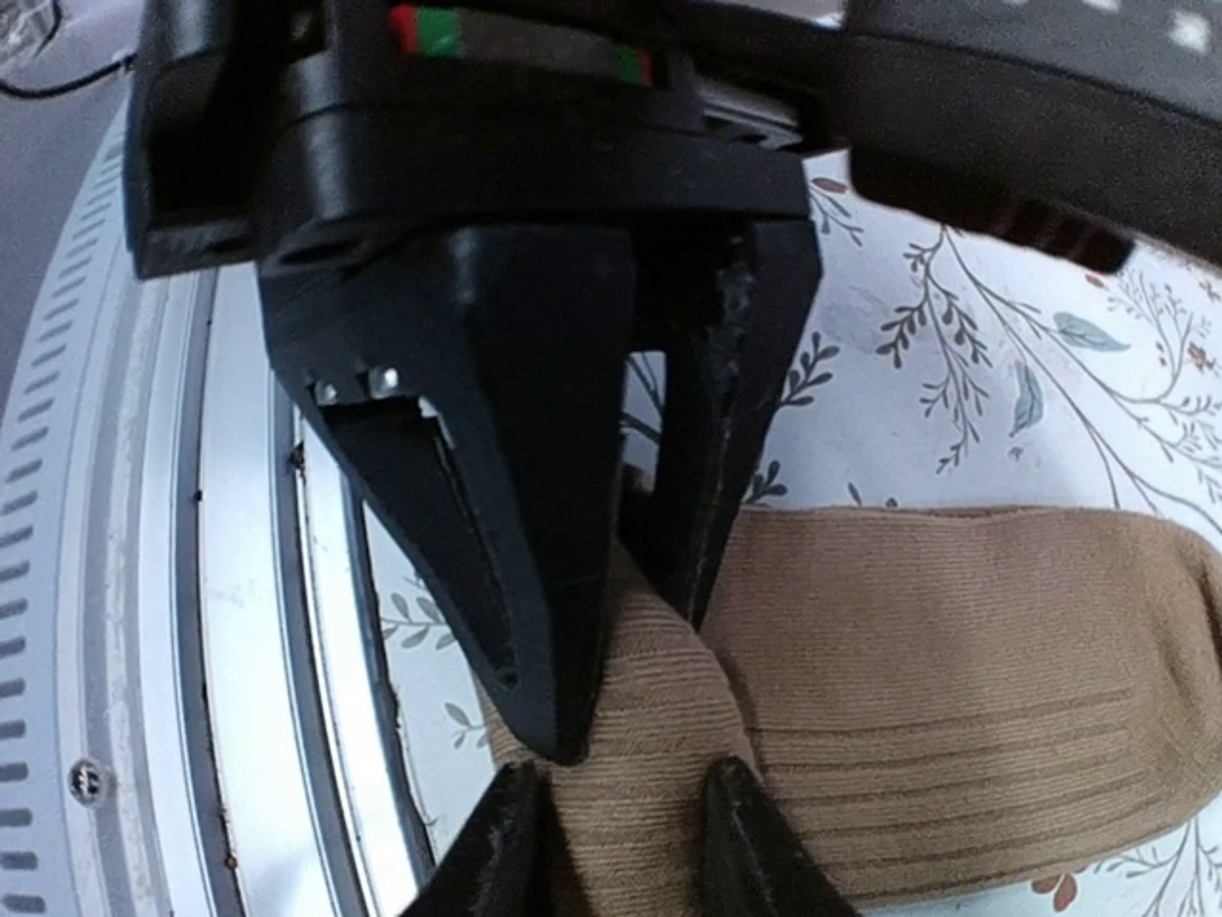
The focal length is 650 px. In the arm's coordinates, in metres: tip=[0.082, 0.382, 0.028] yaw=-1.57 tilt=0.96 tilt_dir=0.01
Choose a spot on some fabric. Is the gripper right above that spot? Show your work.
Fabric: at (944, 774)
Spot straight below the gripper: (623, 787)
Error right in the image ≈ 0.061 m
Error up in the image ≈ -0.003 m
Image right, in the arm's axes = (cos(yaw), sin(yaw)) = (cos(-1.57), sin(-1.57)) = (0.001, -1.000)
Image up, in the arm's axes = (-sin(yaw), cos(yaw)) = (1.000, 0.001)
Move = error right · image right + error up · image up = 0.061 · (0.001, -1.000) + (-0.003) · (1.000, 0.001) = (-0.003, -0.061) m
Goal = tip + move = (0.082, 0.382) + (-0.003, -0.061) = (0.079, 0.321) m
Distance to move = √((-0.003)² + (-0.061)²) = 0.061 m
Lined up (within 0.02 m)? 0.061 ≥ 0.02, so no
